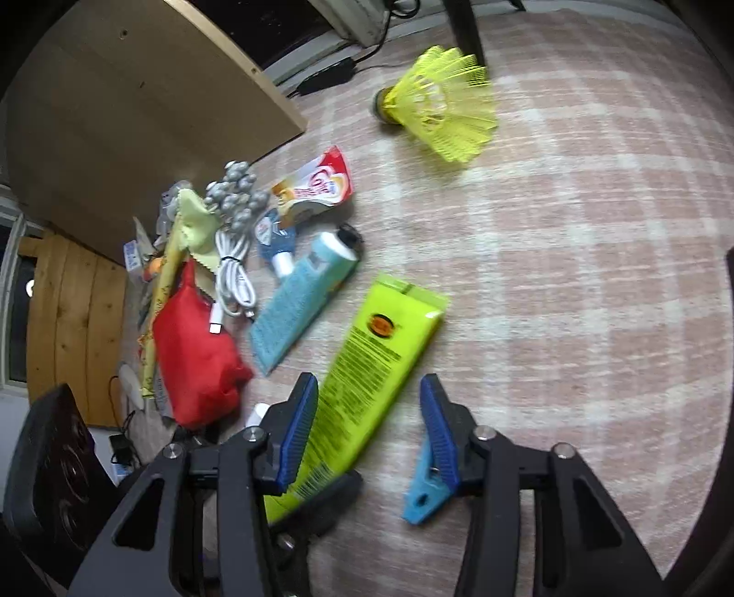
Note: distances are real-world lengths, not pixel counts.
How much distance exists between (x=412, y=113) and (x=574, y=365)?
5.95 inches

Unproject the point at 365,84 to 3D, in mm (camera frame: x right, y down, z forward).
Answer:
(-1, -191, 190)

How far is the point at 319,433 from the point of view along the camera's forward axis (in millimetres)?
134

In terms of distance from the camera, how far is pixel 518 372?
10.7 cm

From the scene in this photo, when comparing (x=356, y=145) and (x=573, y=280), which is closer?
(x=573, y=280)

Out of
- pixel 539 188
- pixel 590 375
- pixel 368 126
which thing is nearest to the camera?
pixel 590 375

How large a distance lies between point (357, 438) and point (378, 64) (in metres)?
0.291

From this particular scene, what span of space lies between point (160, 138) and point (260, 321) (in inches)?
10.21

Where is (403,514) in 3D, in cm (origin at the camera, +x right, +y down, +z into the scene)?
(1.8, 10.4, 11.4)

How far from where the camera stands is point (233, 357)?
18.4cm

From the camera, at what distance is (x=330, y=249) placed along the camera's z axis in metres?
0.150

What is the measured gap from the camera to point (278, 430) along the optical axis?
0.254 feet

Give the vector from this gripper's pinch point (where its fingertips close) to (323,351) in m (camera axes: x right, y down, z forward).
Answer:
(-0.026, -0.011, 0.029)

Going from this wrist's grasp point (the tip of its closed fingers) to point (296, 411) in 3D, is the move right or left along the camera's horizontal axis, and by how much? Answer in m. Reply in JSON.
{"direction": "left", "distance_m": 0.025}

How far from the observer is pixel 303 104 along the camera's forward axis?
0.748 ft

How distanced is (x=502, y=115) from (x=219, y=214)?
222 millimetres

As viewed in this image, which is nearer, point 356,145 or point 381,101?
point 381,101

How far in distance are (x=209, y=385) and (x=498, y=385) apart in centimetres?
17.7

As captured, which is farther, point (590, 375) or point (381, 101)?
point (381, 101)

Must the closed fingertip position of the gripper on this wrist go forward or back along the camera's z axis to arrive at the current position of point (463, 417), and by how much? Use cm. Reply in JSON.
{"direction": "back", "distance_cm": 4.3}

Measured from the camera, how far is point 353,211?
16.7 centimetres

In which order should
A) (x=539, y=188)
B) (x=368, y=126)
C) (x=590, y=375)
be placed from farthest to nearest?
(x=368, y=126) > (x=539, y=188) > (x=590, y=375)

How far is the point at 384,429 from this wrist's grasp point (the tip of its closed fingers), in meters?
0.026

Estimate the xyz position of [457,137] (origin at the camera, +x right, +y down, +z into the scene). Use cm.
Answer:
(5.2, -9.7, 13.6)

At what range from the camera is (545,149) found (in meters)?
0.113

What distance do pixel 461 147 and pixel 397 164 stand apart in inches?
1.62

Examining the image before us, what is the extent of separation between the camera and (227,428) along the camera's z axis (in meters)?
0.195
